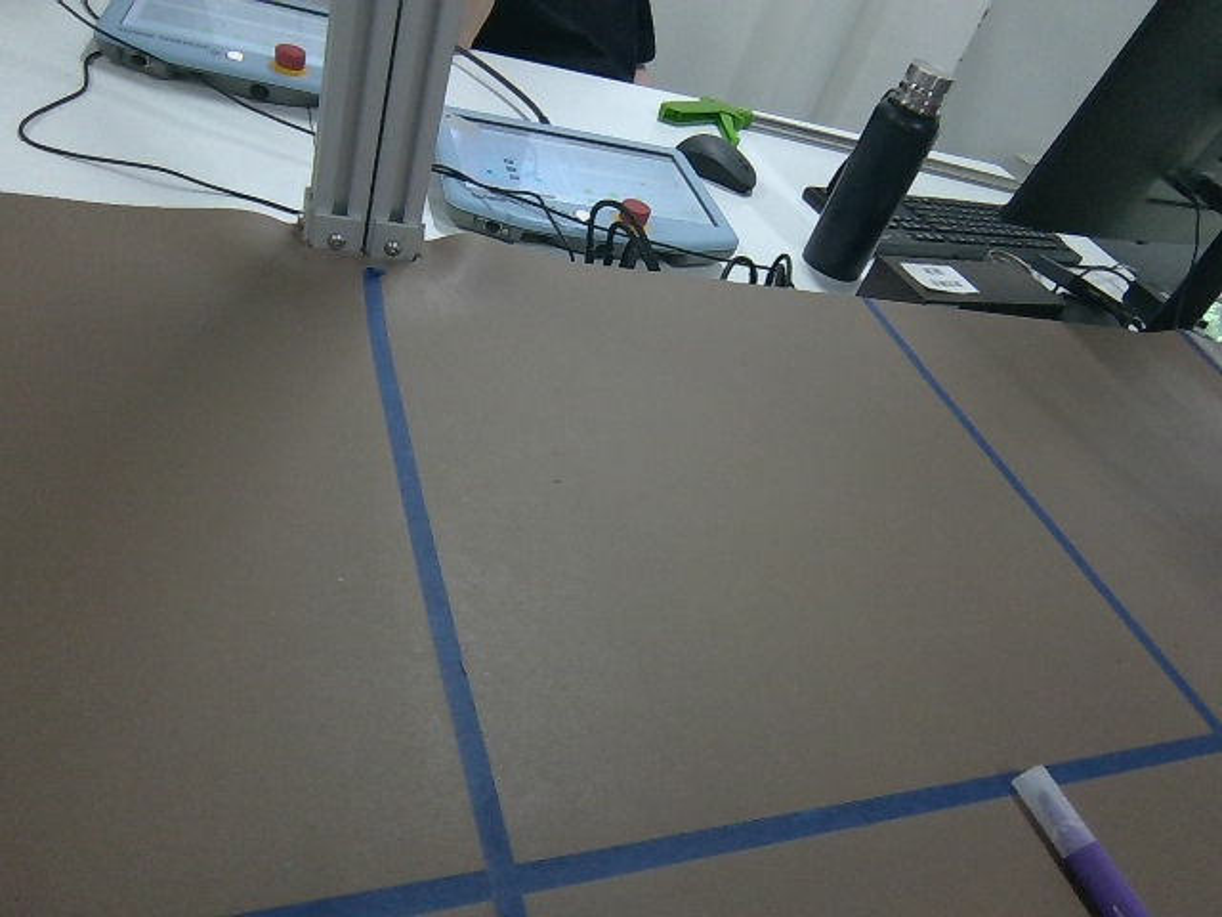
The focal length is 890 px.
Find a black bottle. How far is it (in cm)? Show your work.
Location: (871, 182)
Edges: (850, 154), (908, 187)
Apparent span = √((908 - 850)² + (187 - 154)²) = 67 px
Real span ≈ 6.9 cm
Depth = focal length × real span / apparent span = 890 × 6.9 / 67 = 91.7 cm
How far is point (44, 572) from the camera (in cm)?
32.3
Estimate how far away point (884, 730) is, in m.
0.39
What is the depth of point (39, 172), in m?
0.68
